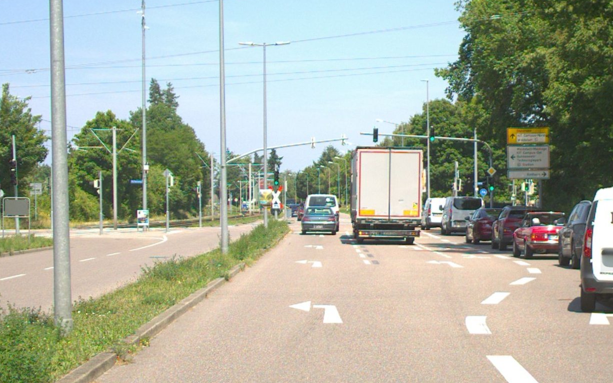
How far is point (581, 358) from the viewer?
1737 cm

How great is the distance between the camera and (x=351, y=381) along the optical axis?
1496 cm

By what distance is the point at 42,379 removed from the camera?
438 inches

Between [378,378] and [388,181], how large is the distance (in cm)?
5041

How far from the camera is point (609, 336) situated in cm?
2031

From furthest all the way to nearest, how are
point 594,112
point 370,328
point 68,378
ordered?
1. point 594,112
2. point 370,328
3. point 68,378

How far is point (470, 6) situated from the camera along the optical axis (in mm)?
79910

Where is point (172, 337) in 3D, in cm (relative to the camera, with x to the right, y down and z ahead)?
(-154, 167, 1972)

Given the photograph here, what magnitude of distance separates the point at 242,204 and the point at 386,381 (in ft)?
104

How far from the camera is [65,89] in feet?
59.3

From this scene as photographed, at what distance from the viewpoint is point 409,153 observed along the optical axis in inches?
2570

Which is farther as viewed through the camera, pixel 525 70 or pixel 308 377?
pixel 525 70

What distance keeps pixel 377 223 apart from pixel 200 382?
51.0 meters

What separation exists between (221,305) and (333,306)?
169 centimetres

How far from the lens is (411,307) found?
25.6 metres

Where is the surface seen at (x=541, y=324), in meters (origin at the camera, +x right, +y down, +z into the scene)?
(3.03, 1.71, 21.99)

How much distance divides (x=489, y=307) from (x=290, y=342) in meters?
7.03

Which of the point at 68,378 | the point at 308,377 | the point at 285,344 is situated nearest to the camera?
the point at 68,378

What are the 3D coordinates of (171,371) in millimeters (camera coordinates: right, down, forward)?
(-1246, 1647, 15754)

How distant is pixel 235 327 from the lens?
21365 millimetres

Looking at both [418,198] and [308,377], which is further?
[418,198]

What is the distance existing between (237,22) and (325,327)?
2600 centimetres

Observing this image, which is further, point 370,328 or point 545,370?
point 370,328
